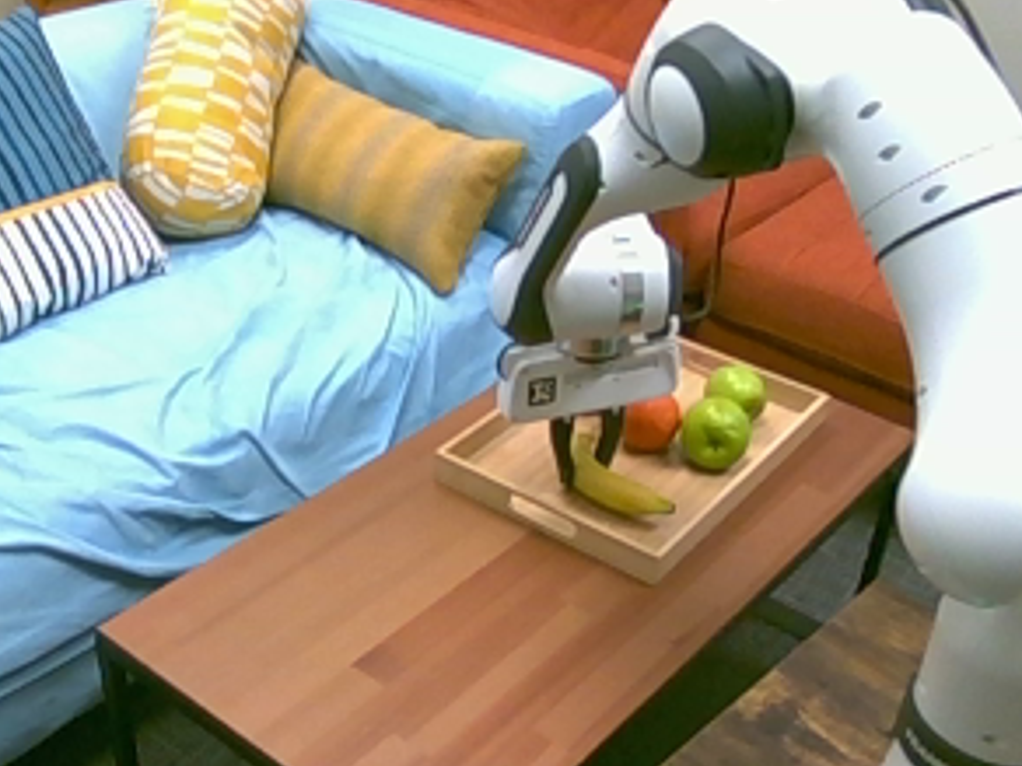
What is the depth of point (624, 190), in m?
1.12
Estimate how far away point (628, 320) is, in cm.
128.3
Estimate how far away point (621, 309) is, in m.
1.27
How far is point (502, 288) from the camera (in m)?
1.29
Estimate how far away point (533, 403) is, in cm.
143.7
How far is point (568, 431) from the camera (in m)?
1.48
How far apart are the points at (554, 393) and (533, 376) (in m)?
0.04
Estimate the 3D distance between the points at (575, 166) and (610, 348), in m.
0.29
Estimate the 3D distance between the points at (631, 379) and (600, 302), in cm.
21.3
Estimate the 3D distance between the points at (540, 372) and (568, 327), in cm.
15.4
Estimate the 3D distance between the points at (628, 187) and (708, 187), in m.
0.06
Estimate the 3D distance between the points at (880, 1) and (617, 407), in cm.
63.5
